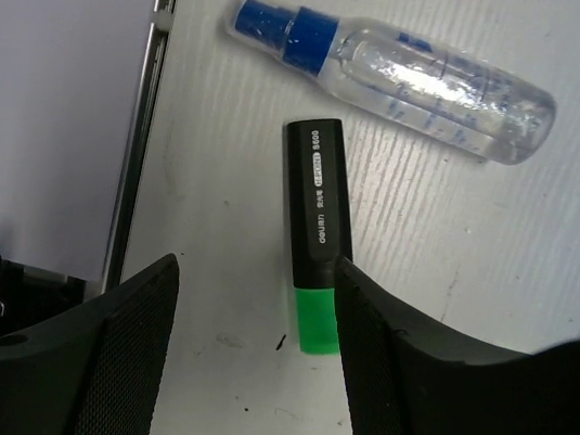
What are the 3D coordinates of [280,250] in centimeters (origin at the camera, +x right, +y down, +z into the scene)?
(-0.5, 1.5, 20.0)

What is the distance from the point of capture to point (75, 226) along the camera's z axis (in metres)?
0.192

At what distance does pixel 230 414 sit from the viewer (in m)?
0.214

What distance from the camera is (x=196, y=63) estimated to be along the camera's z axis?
18.4 centimetres

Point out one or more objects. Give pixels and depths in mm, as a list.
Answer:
- metal strip (147, 116): 188 mm
- spray bottle (413, 73): 161 mm
- green cap (318, 321): 190 mm

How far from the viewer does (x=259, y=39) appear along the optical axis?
166mm

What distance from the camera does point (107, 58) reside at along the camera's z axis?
180mm

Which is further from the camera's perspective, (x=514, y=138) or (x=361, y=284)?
(x=514, y=138)

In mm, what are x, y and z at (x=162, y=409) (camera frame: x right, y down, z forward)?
(-65, 98, 212)

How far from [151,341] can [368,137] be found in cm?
12.8

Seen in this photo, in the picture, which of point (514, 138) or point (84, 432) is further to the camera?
point (514, 138)

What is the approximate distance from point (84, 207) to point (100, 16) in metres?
0.084

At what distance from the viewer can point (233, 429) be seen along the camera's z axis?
21.5 centimetres

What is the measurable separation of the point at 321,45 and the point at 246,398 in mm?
168

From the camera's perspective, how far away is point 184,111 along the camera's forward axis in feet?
0.615

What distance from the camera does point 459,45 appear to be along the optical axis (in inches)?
7.37

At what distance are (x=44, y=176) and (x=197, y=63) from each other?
8.6cm
